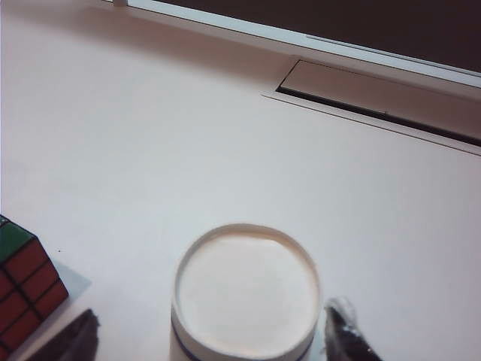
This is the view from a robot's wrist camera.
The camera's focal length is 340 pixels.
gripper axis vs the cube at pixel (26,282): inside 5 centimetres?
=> No.
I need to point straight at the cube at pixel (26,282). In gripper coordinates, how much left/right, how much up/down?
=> Left by 9.8 centimetres; down by 4.8 centimetres.
